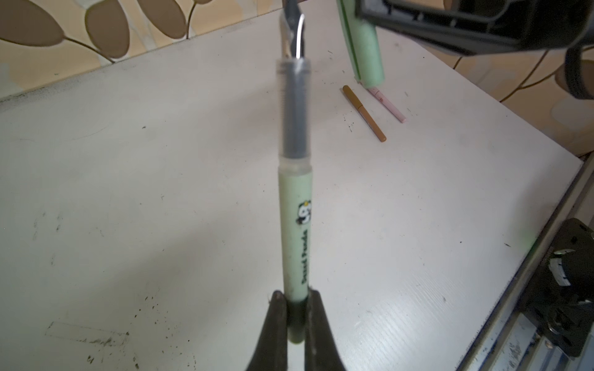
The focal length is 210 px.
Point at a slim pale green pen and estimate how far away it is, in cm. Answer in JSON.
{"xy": [294, 68], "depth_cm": 5.3}
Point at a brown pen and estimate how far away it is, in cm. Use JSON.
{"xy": [347, 90], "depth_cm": 41.7}
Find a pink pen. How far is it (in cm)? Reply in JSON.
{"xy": [376, 94], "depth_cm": 42.6}
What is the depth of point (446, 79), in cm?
46.8
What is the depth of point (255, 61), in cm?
44.4
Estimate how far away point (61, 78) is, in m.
0.390
